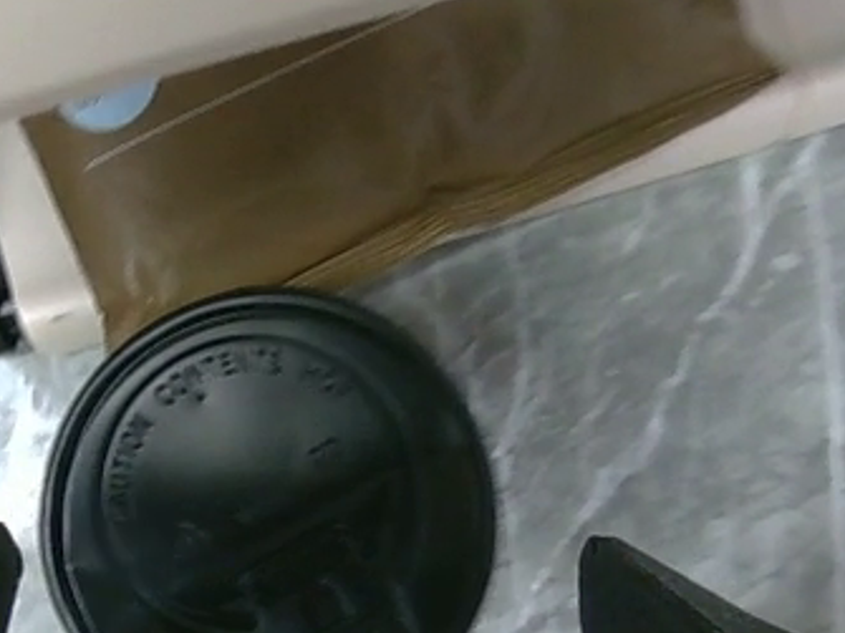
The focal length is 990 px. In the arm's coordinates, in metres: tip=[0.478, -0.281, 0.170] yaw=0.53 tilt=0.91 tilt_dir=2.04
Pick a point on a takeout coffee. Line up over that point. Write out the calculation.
Takeout coffee: at (263, 482)
Where the gripper would land: (287, 532)
Error right in the picture ≈ -0.004 m
Error up in the picture ≈ 0.008 m
Picture right, in the arm's axes = (cos(yaw), sin(yaw)) = (cos(0.53), sin(0.53)) = (0.863, 0.506)
Picture up, in the arm's axes = (-sin(yaw), cos(yaw)) = (-0.506, 0.863)
Move = error right × picture right + error up × picture up = -0.004 × (0.863, 0.506) + 0.008 × (-0.506, 0.863) = (-0.008, 0.005) m
Target = tip + move = (0.478, -0.281) + (-0.008, 0.005) = (0.470, -0.276) m
Length of the move = √((-0.008)² + 0.005²) = 0.009 m
Lined up before the move (within 0.02 m)? 0.009 < 0.02, so yes
